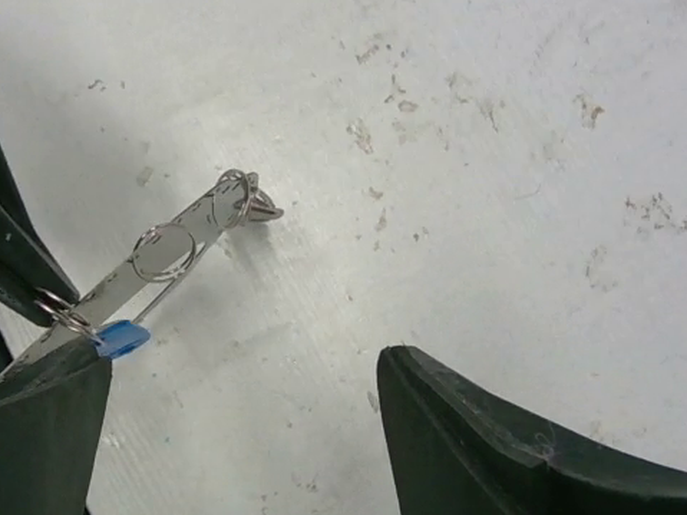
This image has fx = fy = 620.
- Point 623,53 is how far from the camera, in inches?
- It's 15.5 in away.
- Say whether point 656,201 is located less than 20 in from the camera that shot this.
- Yes.
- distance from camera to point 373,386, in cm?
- About 33.4 cm from the camera.
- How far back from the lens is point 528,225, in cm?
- Roughly 36.5 cm from the viewpoint.
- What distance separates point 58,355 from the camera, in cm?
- The camera is 12.0 cm from point 58,355.
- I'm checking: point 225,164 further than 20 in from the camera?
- No.
